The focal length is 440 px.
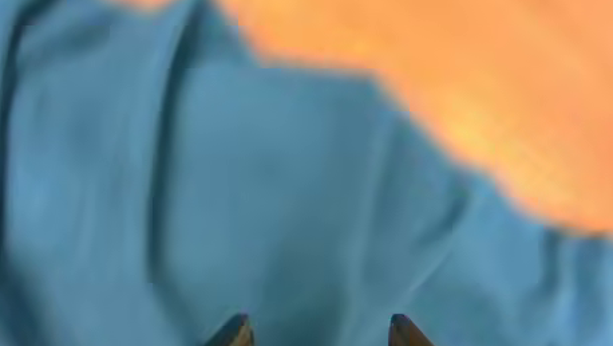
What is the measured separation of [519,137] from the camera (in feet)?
1.08

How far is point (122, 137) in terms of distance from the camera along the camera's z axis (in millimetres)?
188

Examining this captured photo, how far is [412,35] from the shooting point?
0.29m

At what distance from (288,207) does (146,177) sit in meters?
0.07

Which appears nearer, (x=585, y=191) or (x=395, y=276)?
(x=395, y=276)

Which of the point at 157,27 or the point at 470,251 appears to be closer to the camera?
the point at 157,27

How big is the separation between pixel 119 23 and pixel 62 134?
0.183 feet

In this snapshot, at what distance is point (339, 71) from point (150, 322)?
16.2 cm

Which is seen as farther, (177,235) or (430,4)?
(430,4)

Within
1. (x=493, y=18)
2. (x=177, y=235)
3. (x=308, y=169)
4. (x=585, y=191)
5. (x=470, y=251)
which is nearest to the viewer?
(x=177, y=235)

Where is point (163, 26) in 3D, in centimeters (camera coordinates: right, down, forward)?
(-6.6, -6.8, 20.5)

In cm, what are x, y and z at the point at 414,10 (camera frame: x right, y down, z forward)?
(7.3, -11.0, 29.2)

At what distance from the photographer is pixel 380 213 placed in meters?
0.25

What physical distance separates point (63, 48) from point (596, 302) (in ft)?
1.35

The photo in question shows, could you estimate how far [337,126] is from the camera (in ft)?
0.80

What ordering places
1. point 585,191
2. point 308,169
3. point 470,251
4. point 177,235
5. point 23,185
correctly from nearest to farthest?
point 23,185, point 177,235, point 308,169, point 470,251, point 585,191

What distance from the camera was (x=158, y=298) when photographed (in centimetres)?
18.4

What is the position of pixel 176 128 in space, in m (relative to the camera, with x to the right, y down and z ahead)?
(-0.059, -0.020, 0.200)

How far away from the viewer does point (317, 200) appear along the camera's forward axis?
9.07 inches

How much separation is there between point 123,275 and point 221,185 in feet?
0.19

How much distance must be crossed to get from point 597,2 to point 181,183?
16.19 inches

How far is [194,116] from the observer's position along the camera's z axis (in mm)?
205

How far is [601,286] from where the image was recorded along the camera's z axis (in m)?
0.36
